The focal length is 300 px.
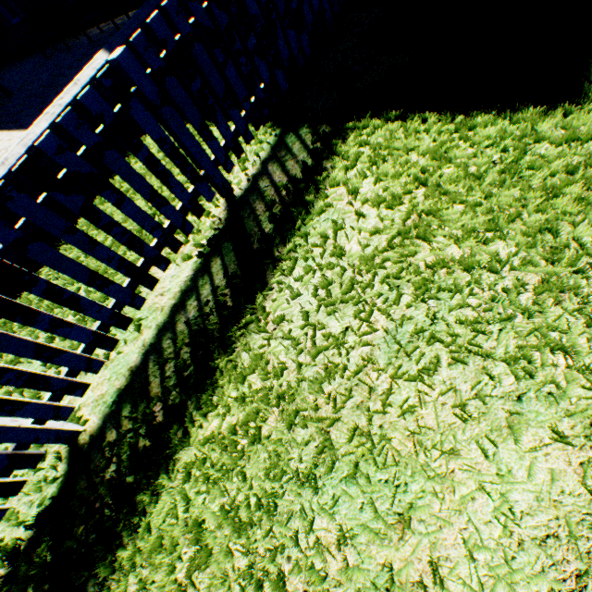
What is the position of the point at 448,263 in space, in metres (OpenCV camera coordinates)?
(1.00, -0.22, 1.95)

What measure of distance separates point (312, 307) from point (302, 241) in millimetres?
648

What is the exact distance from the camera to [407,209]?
2.16 meters

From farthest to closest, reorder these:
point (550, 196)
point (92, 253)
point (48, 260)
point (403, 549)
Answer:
point (92, 253) → point (48, 260) → point (550, 196) → point (403, 549)

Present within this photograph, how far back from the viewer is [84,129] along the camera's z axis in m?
2.00

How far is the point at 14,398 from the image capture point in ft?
6.86

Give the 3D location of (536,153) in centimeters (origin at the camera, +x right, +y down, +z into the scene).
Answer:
(167, -99, 206)

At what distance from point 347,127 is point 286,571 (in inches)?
134

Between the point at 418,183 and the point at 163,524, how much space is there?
2.94 metres

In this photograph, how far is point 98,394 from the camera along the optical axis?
2664 mm

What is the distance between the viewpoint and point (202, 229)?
3.09 meters

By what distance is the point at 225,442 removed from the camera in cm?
197

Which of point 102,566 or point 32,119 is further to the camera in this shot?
point 32,119

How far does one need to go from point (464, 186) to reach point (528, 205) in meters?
0.41

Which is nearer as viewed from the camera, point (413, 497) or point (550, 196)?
point (413, 497)

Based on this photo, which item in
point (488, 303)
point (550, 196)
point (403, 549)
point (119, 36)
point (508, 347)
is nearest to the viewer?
point (403, 549)

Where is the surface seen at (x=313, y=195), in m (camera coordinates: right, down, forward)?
(0.15, -0.88, 2.60)

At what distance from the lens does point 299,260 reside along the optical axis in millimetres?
2422

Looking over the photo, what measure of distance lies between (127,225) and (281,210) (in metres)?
2.13

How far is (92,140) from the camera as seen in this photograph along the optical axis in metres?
2.05

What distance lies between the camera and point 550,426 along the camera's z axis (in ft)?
4.58

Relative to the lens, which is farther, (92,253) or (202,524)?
(92,253)

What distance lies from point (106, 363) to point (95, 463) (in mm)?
845
